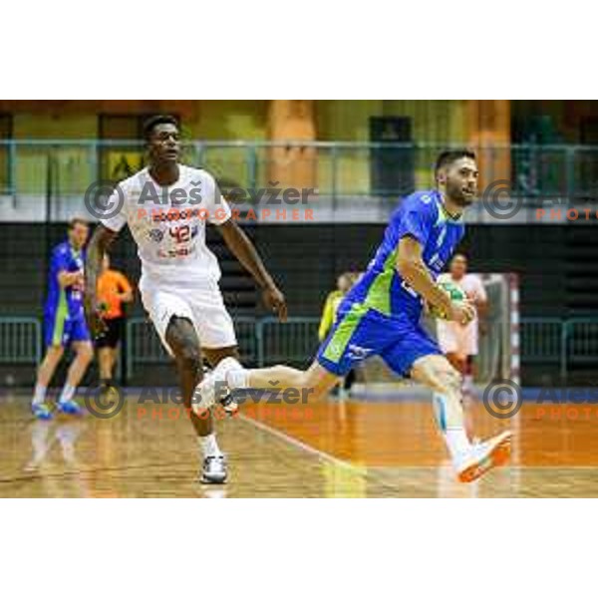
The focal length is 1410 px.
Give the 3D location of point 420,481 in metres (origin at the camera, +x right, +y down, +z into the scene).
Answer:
(0.80, 1.21, 9.37)

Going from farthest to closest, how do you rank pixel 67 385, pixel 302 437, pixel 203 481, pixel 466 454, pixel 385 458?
pixel 67 385, pixel 302 437, pixel 385 458, pixel 203 481, pixel 466 454

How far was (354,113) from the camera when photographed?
28250 millimetres

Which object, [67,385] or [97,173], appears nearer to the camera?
[67,385]

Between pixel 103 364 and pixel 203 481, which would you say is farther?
pixel 103 364

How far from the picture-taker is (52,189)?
81.7ft

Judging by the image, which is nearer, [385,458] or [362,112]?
[385,458]

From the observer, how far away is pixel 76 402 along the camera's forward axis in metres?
20.5

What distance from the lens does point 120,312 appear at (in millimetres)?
20500

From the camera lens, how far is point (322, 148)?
25.4 metres

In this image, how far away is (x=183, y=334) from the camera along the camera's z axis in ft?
30.0

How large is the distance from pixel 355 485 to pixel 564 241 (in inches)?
710

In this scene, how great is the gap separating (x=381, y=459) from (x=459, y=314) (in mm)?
3759

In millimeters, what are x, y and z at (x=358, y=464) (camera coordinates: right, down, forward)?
(447, 1250, 10656)

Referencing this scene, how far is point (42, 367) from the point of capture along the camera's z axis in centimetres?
1692

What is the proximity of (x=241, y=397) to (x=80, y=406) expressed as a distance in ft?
9.17

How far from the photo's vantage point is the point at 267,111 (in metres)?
27.8

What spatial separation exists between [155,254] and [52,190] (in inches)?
632

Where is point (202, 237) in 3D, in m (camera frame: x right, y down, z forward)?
(-0.64, -0.41, 9.44)

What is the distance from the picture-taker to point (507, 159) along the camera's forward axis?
998 inches

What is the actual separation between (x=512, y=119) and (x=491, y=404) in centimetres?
966

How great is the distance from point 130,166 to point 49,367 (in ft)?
29.4

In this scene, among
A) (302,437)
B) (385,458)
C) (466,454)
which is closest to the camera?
(466,454)
